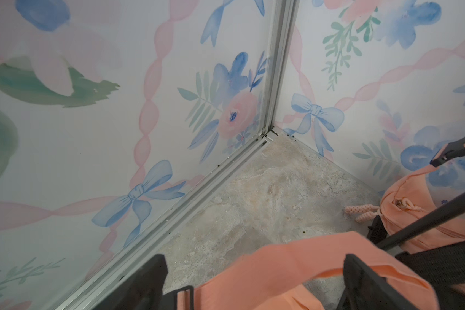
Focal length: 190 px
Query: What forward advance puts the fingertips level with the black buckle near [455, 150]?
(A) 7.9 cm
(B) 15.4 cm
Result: (B)
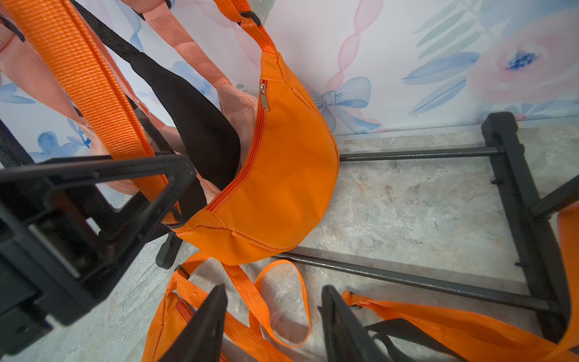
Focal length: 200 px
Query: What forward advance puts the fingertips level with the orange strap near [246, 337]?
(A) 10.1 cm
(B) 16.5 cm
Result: (A)
